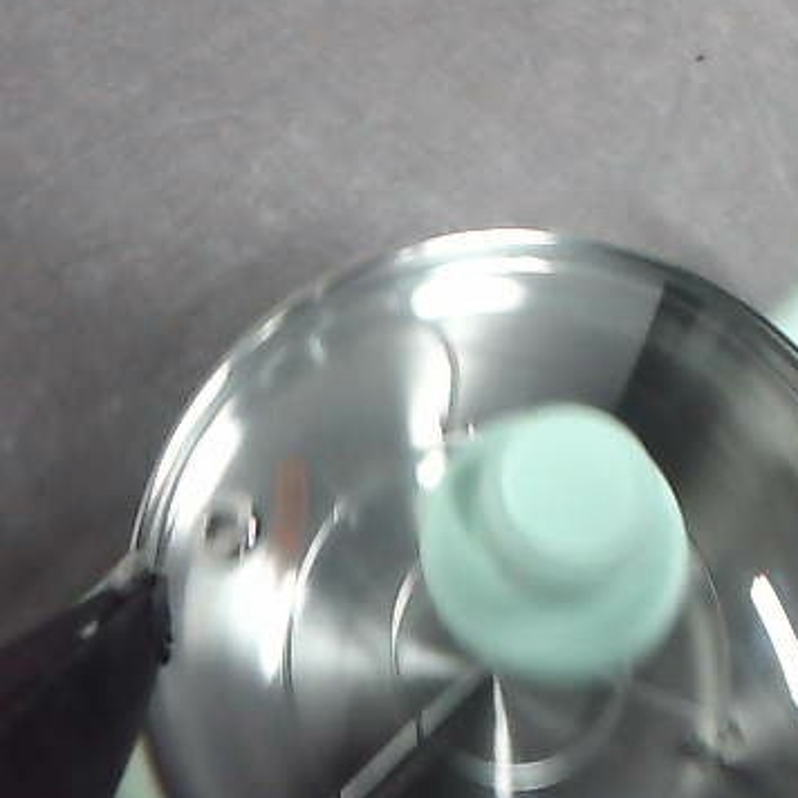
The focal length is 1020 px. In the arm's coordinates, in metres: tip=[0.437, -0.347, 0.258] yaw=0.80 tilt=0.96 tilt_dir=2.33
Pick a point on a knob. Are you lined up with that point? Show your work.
Knob: pixel (554, 536)
Going straight down, the gripper lands at: (497, 794)
Error right in the picture ≈ 0.006 m
Error up in the picture ≈ 0.024 m
Picture right, in the arm's axes = (cos(yaw), sin(yaw)) = (cos(0.80), sin(0.80)) = (0.697, 0.717)
Picture up, in the arm's axes = (-sin(yaw), cos(yaw)) = (-0.717, 0.697)
Move = error right * picture right + error up * picture up = 0.006 * (0.697, 0.717) + 0.024 * (-0.717, 0.697) = (-0.013, 0.021) m
Target = tip + move = (0.437, -0.347) + (-0.013, 0.021) = (0.424, -0.326) m
Distance to move = sqrt((-0.013)^2 + 0.021^2) = 0.025 m
Lined up (within 0.02 m)? 0.025 >= 0.02, so no
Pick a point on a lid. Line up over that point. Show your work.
Lid: pixel (321, 489)
Going straight down, the gripper lands at: (497, 794)
Error right in the picture ≈ -0.040 m
Error up in the picture ≈ 0.057 m
Picture right, in the arm's axes = (cos(yaw), sin(yaw)) = (cos(0.80), sin(0.80)) = (0.697, 0.717)
Picture up, in the arm's axes = (-sin(yaw), cos(yaw)) = (-0.717, 0.697)
Move = error right * picture right + error up * picture up = -0.040 * (0.697, 0.717) + 0.057 * (-0.717, 0.697) = (-0.069, 0.011) m
Target = tip + move = (0.437, -0.347) + (-0.069, 0.011) = (0.368, -0.336) m
Distance to move = sqrt((-0.069)^2 + 0.011^2) = 0.070 m
Lined up before the move (within 0.02 m)? 0.070 >= 0.02, so no
